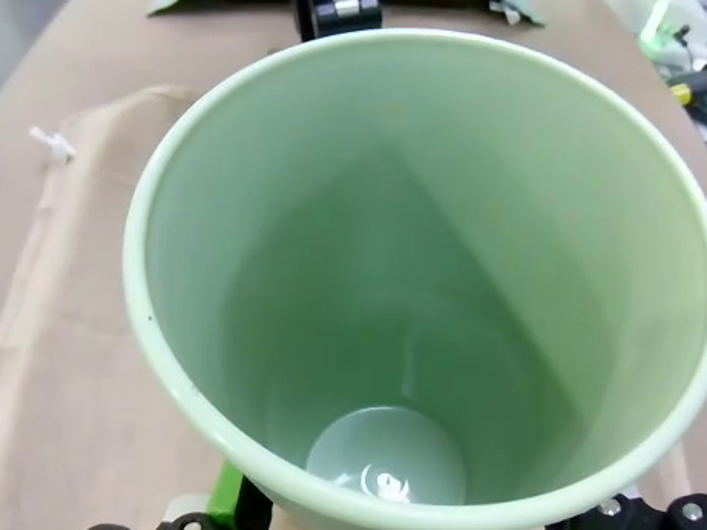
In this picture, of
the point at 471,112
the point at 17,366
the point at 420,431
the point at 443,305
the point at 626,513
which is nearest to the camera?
the point at 626,513

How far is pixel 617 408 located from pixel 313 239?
81 millimetres

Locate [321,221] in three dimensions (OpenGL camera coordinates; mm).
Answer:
(-8, 11, -137)

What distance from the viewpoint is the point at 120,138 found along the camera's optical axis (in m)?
0.33

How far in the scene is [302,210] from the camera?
0.13 m

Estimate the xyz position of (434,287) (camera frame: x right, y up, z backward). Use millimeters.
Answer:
(23, -6, -157)

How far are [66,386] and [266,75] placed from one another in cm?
20.5

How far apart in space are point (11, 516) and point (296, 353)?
165mm

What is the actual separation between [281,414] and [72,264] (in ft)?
0.60

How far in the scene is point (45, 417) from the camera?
227mm

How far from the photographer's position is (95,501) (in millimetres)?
209

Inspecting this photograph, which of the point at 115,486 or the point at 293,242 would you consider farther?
the point at 115,486

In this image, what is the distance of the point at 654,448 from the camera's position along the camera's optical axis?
0.06 metres

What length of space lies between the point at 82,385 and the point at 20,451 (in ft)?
0.15

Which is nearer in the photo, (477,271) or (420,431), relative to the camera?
(477,271)

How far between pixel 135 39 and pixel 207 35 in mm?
68

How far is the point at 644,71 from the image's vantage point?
1.508 feet

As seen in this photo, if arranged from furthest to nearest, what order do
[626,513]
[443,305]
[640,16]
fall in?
[640,16] → [443,305] → [626,513]

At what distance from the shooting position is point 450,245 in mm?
145

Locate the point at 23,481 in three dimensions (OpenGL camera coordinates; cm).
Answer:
(-14.8, -9.8, -20.7)

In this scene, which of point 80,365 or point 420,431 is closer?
point 420,431

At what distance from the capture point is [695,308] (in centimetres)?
7.9

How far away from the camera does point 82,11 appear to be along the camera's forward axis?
1.593 feet
